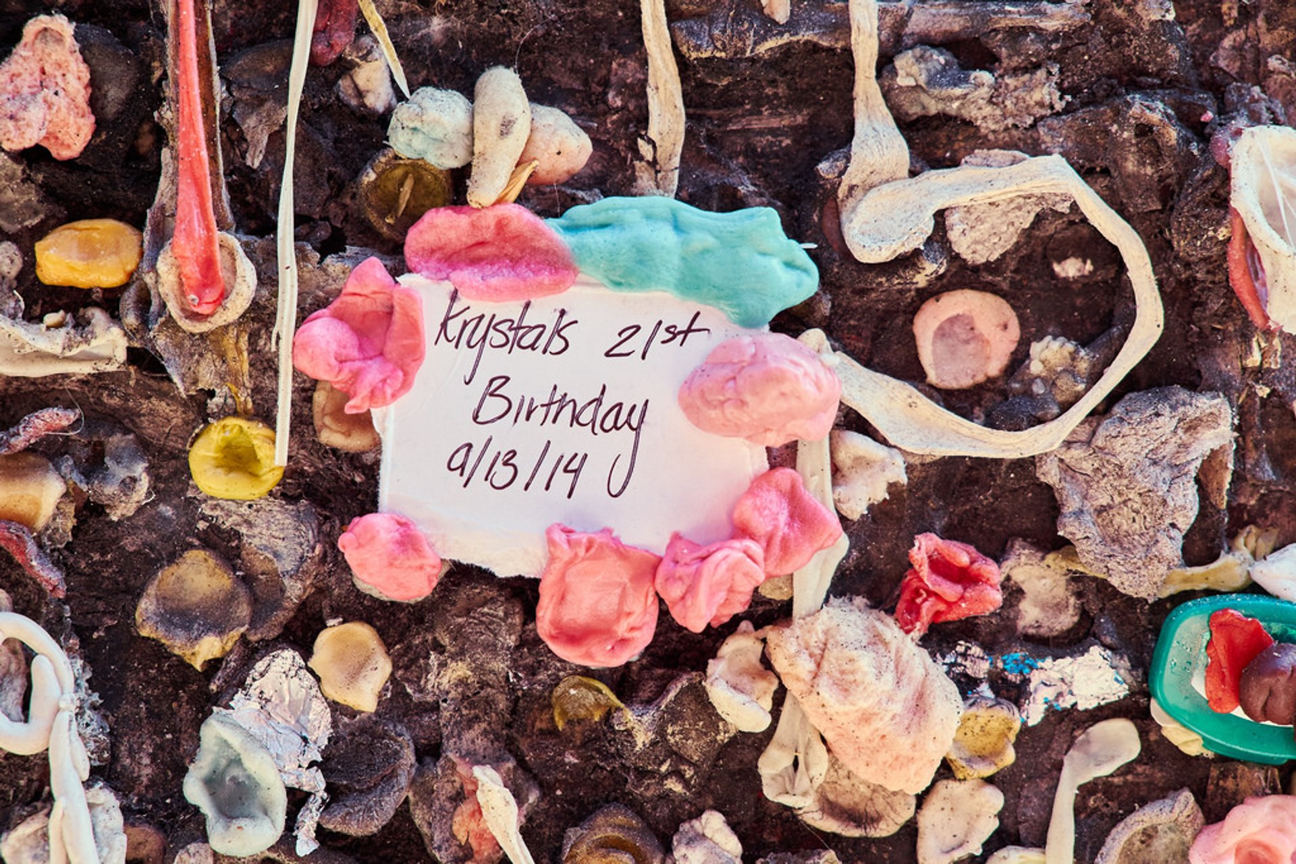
Input: depth of the red gum piece at pixel (490, 253)
Report lengths in centimetres.
Output: 32.0 centimeters.
Input: How long would a straight line from the red gum piece at pixel (490, 253) to the crumpled foil at pixel (289, 728) be? Report lengths in centimetres.
Output: 11.1 centimeters.
Input: The beige gum piece at pixel (804, 601): more than 50 centimeters from the lens or not? (yes/no)
Output: No.
Input: Please determine how far apart the white gum piece at pixel (907, 231) and the beige gum piece at pixel (804, 601) are. Report lengths in centimetres.
Output: 8.1 centimeters.
Input: Estimate how far from the lens the white gum piece at pixel (907, 231) is. Report lengths in centimetres.
Output: 32.3 centimeters.
Input: I want to know how far the spot at pixel (9, 343) is from the camera. Report lengths in centimetres.
Output: 31.8 centimeters.
Input: How far does the camera sit from the crumpled foil at pixel (289, 728)? Report lengths in centimetres.
Output: 33.2 centimeters.
Input: Please tell me the depth of the spot at pixel (715, 254) as seen from the camera. Report lengths in centimetres.
Output: 31.5 centimeters.
